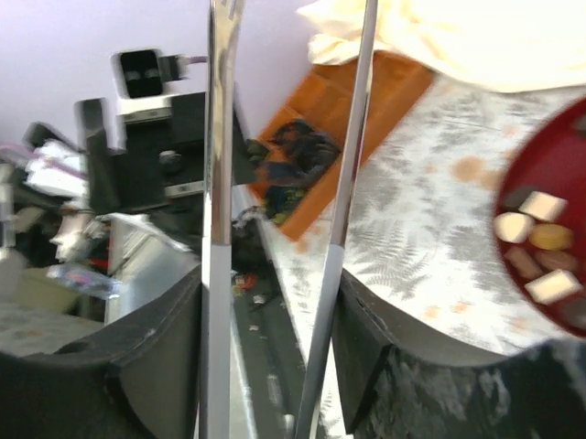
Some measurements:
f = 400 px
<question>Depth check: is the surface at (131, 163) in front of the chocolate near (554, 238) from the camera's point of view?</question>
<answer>Yes</answer>
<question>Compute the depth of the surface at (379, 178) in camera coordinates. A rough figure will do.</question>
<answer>0.63 m</answer>
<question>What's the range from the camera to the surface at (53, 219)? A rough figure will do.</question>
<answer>1.43 m</answer>
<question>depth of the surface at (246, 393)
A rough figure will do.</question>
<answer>0.62 m</answer>
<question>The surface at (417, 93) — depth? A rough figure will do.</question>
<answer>0.64 m</answer>
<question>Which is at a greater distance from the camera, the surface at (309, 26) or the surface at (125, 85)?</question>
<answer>The surface at (309, 26)</answer>
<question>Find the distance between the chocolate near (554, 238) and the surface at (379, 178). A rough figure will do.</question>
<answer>0.27 m</answer>
